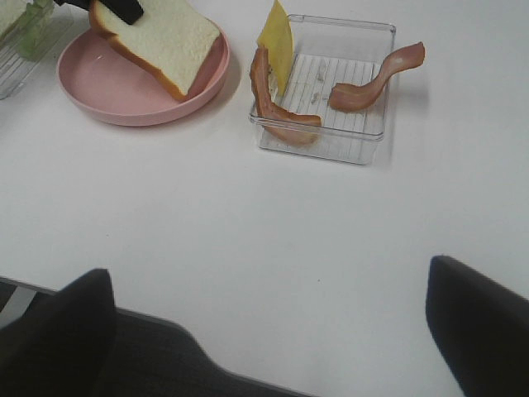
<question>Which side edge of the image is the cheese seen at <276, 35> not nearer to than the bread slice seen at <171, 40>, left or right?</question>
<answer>Left</answer>
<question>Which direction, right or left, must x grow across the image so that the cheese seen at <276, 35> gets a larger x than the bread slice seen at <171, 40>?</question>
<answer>Right</answer>
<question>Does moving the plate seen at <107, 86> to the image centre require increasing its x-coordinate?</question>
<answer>Yes</answer>
